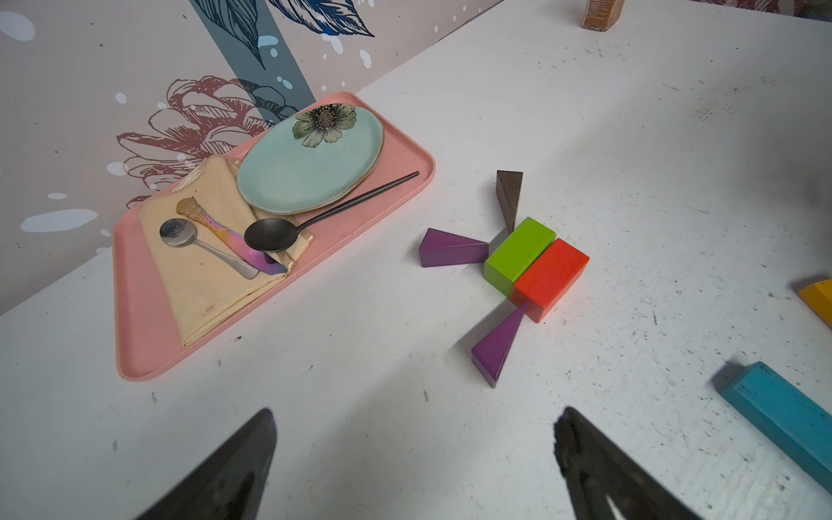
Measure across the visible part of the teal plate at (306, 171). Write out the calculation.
Real size ≈ 19.6 cm
Edge pixels: (241, 194), (381, 124)
Apparent size = sqrt((381 - 241)^2 + (194 - 124)^2) = 157 px
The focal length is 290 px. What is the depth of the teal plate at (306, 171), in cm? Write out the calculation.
Depth = focal length * real size / apparent size = 290 * 19.6 / 157 = 36.2 cm
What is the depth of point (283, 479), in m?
0.217
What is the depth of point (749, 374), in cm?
18.9
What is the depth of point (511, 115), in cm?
39.2
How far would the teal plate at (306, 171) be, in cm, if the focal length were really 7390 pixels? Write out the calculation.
Depth = focal length * real size / apparent size = 7390 * 19.6 / 157 = 922.6 cm
